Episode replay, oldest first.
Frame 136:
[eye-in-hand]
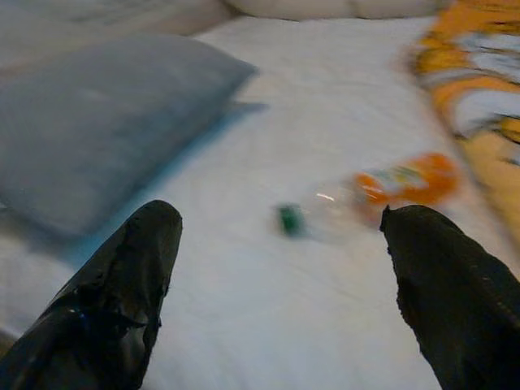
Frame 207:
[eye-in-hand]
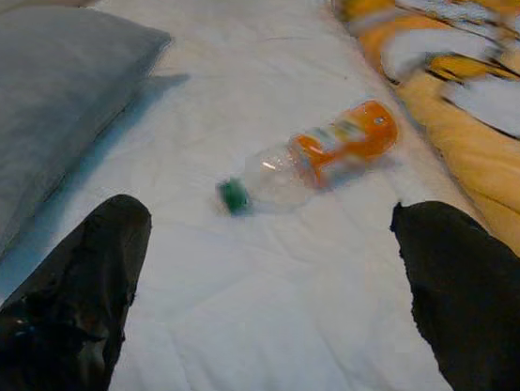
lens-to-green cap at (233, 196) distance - 35 cm
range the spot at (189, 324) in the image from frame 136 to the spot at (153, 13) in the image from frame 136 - 92 cm
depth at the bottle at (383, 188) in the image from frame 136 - 32 cm
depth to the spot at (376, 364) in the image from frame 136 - 25 cm
